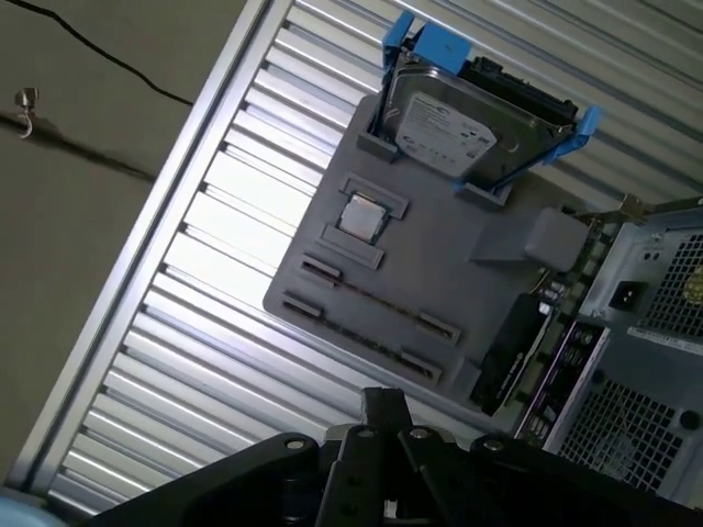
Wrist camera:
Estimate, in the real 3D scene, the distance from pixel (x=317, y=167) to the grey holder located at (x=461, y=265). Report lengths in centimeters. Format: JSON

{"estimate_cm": 15.0}

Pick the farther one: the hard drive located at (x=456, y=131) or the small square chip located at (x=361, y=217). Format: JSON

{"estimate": "small square chip"}

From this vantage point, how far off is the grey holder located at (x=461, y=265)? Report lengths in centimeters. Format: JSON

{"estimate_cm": 37.1}

